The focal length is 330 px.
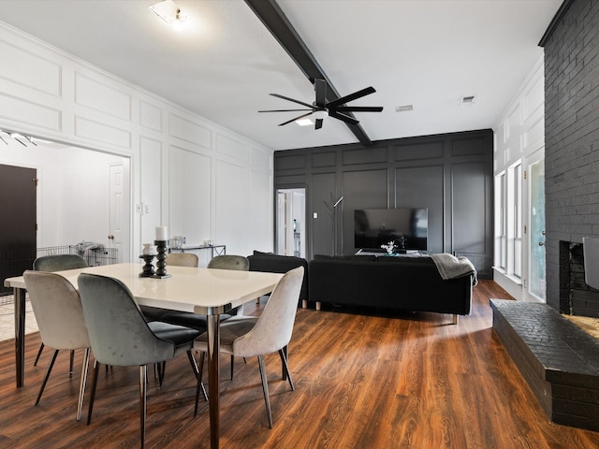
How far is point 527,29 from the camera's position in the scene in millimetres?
3148

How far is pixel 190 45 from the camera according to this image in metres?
3.37

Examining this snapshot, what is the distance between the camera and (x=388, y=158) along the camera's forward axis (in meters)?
7.30

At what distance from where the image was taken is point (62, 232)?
6.15 m

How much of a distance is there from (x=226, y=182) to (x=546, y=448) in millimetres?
5827

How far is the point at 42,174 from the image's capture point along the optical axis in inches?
235

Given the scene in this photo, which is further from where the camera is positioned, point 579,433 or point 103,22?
point 103,22

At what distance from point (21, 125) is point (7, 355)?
214 cm

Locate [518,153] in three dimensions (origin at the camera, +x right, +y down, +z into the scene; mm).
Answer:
(3074, -994, 4598)

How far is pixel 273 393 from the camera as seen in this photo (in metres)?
2.18

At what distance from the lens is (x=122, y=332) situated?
1.61 m

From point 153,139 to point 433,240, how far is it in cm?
564

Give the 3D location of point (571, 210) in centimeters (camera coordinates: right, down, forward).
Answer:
(231, -12, 278)

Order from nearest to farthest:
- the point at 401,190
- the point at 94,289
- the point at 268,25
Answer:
the point at 94,289, the point at 268,25, the point at 401,190

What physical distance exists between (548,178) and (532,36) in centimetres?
142

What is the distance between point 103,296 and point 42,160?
6.00 metres

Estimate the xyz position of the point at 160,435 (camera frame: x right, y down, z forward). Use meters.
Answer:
(-0.74, 1.13, 1.75)

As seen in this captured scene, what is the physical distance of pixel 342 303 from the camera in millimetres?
4031

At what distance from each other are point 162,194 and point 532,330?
185 inches

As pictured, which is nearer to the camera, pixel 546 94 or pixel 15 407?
pixel 15 407

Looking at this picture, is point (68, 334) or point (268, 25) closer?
point (68, 334)

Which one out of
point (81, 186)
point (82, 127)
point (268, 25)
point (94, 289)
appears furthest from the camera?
point (81, 186)

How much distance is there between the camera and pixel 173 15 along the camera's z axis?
2826 mm
